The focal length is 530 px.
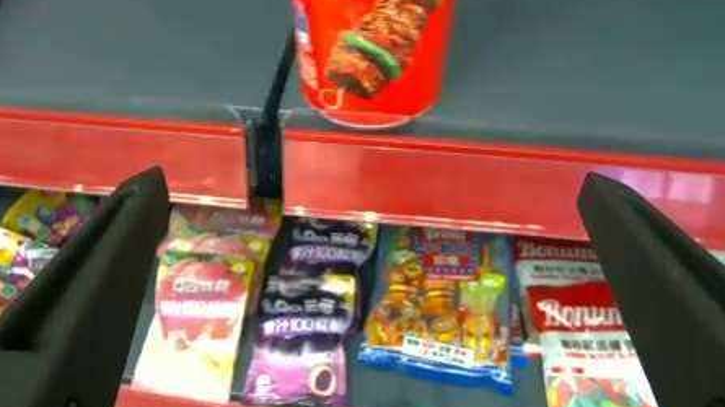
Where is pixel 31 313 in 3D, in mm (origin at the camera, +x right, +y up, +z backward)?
(-52, -17, -81)

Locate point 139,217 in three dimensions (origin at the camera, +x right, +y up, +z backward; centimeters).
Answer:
(-4.5, -0.3, -10.6)

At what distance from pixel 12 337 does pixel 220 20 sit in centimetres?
24.6

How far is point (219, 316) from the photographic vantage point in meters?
0.59

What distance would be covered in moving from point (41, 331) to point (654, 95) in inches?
10.11

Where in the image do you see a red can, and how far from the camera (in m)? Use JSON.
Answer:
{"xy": [370, 8], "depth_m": 0.190}

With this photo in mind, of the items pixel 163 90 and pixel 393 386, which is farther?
pixel 393 386

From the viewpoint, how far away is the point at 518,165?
0.23 m

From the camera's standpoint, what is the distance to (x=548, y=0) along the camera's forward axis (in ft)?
0.99

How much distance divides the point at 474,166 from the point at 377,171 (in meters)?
0.04

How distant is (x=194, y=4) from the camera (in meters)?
0.30

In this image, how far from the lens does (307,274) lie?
64.1 centimetres

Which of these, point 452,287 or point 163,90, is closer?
point 163,90

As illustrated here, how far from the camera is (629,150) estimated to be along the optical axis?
229 mm

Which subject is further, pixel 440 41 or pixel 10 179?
pixel 10 179

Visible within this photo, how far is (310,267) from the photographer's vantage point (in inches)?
25.42

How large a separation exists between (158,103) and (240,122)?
41mm

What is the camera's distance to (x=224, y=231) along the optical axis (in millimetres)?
663
